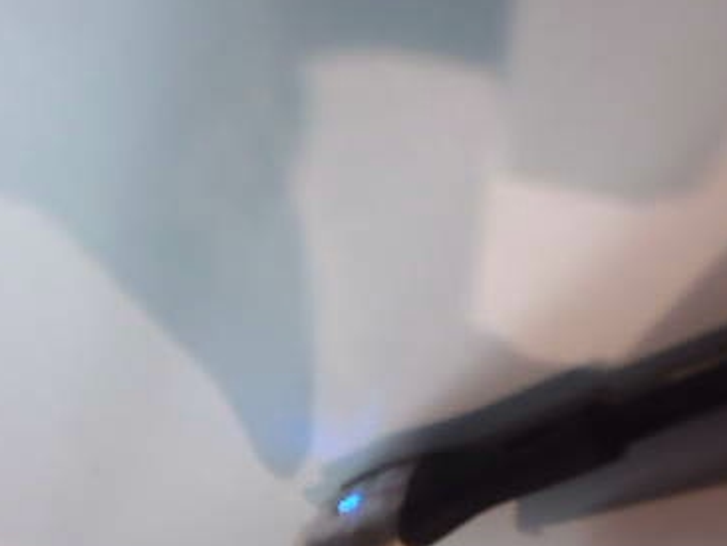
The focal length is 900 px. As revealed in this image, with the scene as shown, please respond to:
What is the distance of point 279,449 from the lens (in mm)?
110

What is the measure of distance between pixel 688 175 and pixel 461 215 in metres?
0.018

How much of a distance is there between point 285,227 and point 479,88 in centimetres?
2.4

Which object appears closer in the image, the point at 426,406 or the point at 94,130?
the point at 94,130

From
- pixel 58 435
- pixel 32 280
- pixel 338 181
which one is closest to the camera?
pixel 338 181

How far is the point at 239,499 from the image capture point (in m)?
0.125

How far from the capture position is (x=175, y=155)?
0.073 metres

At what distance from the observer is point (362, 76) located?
0.202 feet

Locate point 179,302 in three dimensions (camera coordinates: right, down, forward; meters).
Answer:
(-0.018, 0.003, 0.090)

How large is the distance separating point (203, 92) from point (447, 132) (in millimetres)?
18

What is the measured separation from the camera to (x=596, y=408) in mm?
82

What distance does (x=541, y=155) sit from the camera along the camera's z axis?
0.209 ft

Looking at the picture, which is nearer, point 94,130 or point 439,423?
point 94,130

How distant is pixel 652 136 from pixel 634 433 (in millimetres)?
33

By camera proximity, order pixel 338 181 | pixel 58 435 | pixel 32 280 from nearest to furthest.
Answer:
pixel 338 181
pixel 32 280
pixel 58 435

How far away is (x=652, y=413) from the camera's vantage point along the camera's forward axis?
0.262 feet

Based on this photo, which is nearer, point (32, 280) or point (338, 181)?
point (338, 181)

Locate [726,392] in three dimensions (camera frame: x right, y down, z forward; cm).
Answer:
(3.2, 1.0, 7.7)

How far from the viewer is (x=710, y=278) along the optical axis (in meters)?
0.069

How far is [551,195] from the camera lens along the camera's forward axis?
66 mm

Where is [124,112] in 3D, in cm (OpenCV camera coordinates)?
(-1.8, -1.2, 7.0)

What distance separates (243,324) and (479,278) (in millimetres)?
26
